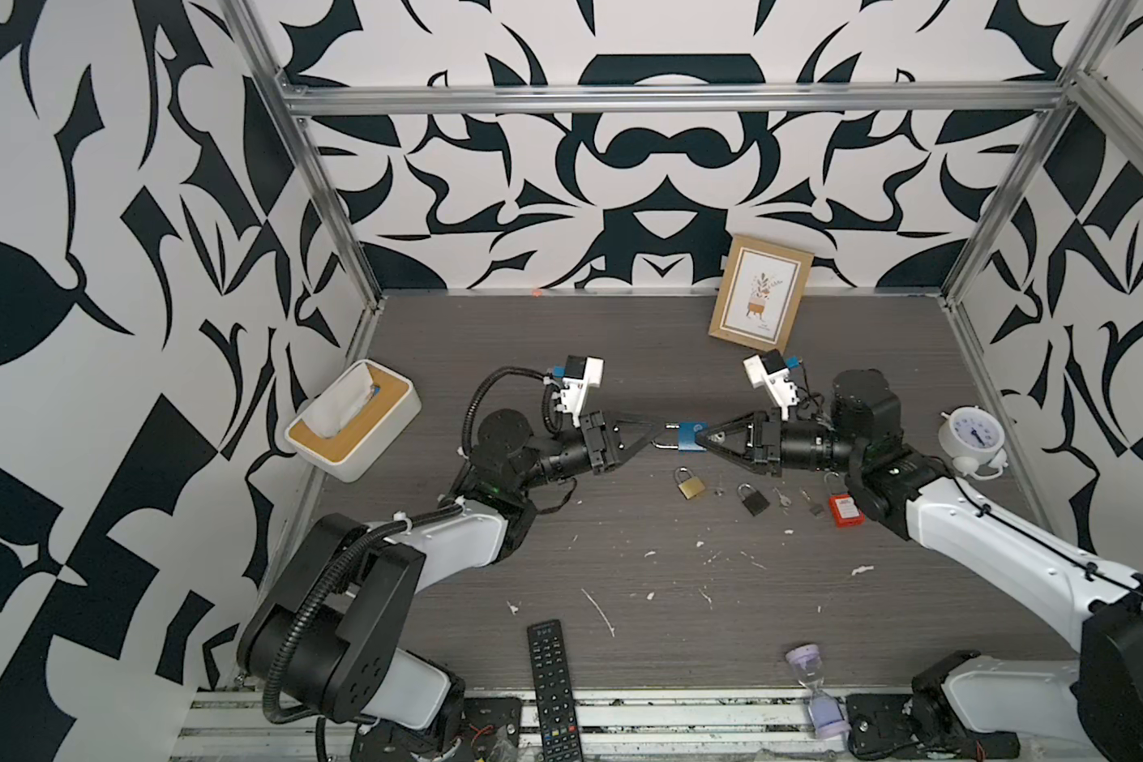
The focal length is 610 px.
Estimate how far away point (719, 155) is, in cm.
105.6
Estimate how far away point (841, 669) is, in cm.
80.4
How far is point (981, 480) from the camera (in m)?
0.99
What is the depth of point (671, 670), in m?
0.80
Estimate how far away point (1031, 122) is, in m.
1.00
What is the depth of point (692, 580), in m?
0.88
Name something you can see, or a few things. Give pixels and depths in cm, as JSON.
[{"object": "blue padlock", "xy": [691, 436], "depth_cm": 74.8}, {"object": "brass padlock", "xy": [692, 487], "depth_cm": 97.5}, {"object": "black remote control", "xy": [558, 724], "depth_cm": 74.8}, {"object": "wooden picture frame", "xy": [761, 290], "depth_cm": 111.7}, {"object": "white alarm clock", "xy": [973, 438], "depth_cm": 100.1}, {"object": "purple hourglass", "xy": [825, 706], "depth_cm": 75.6}]
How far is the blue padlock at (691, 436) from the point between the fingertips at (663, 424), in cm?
3.9
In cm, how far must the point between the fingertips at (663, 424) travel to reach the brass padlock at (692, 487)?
25.3
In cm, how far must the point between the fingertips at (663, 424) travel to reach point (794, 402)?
16.1
